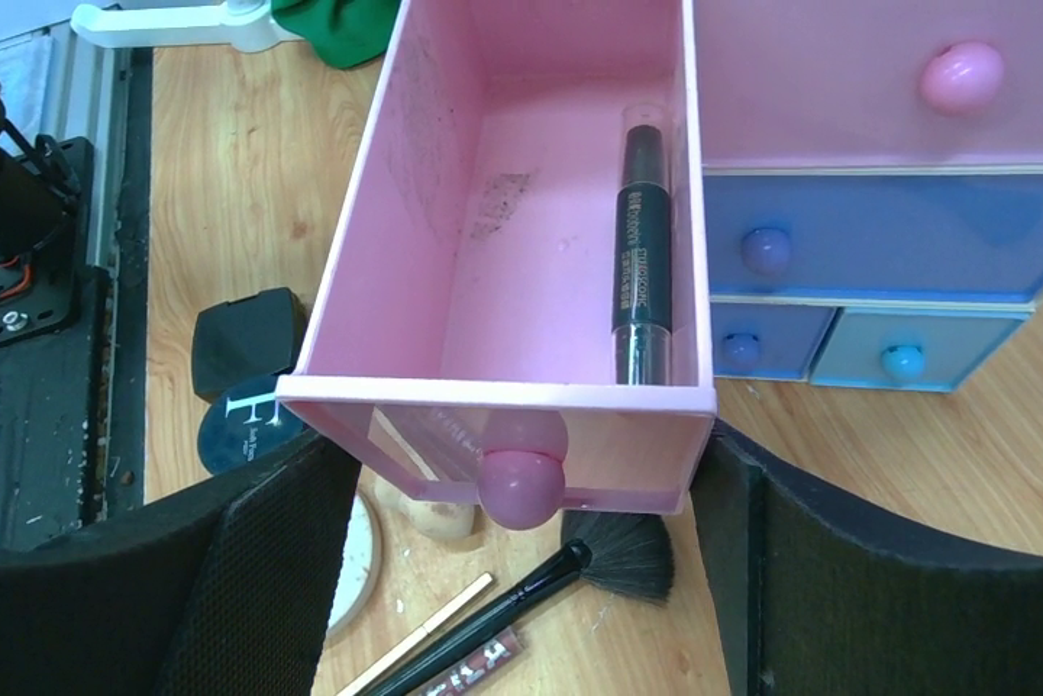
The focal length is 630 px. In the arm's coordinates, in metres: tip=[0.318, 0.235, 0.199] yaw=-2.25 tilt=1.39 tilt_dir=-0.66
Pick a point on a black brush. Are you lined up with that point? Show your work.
Black brush: at (614, 551)
Spot straight below the gripper: (576, 568)
Error right in the picture ~ 0.019 m
Error up in the picture ~ 0.006 m
Picture right, in the arm's axes = (cos(yaw), sin(yaw)) = (cos(-2.25), sin(-2.25)) = (-0.628, -0.778)
Picture up, in the arm's axes = (-sin(yaw), cos(yaw)) = (0.778, -0.628)
Move = error right * picture right + error up * picture up = 0.019 * (-0.628, -0.778) + 0.006 * (0.778, -0.628) = (-0.007, -0.019) m
Goal = tip + move = (0.318, 0.235) + (-0.007, -0.019) = (0.311, 0.216) m
Length of the move = sqrt((-0.007)**2 + (-0.019)**2) = 0.02025 m
Lined up (within 0.02 m)? 0.02025 >= 0.02, so no
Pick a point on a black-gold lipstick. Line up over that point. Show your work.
Black-gold lipstick: at (645, 203)
Spot straight below the gripper: (576, 568)
Error right in the picture ~ 0.033 m
Error up in the picture ~ 0.061 m
Picture right, in the arm's axes = (cos(yaw), sin(yaw)) = (cos(-2.25), sin(-2.25)) = (-0.628, -0.778)
Picture up, in the arm's axes = (-sin(yaw), cos(yaw)) = (0.778, -0.628)
Move = error right * picture right + error up * picture up = 0.033 * (-0.628, -0.778) + 0.061 * (0.778, -0.628) = (0.027, -0.064) m
Goal = tip + move = (0.318, 0.235) + (0.027, -0.064) = (0.345, 0.171) m
Length of the move = sqrt(0.027**2 + (-0.064)**2) = 0.069 m
Lined up to begin with (within 0.02 m)? 0.069 >= 0.02, so no
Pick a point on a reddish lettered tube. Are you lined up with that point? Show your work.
Reddish lettered tube: at (496, 653)
Spot straight below the gripper: (576, 568)
Error right in the picture ~ -0.038 m
Error up in the picture ~ -0.037 m
Picture right, in the arm's axes = (cos(yaw), sin(yaw)) = (cos(-2.25), sin(-2.25)) = (-0.628, -0.778)
Picture up, in the arm's axes = (-sin(yaw), cos(yaw)) = (0.778, -0.628)
Move = error right * picture right + error up * picture up = -0.038 * (-0.628, -0.778) + (-0.037) * (0.778, -0.628) = (-0.005, 0.053) m
Goal = tip + move = (0.318, 0.235) + (-0.005, 0.053) = (0.313, 0.288) m
Length of the move = sqrt((-0.005)**2 + 0.053**2) = 0.053 m
Lined up (within 0.02 m)? 0.053 >= 0.02, so no
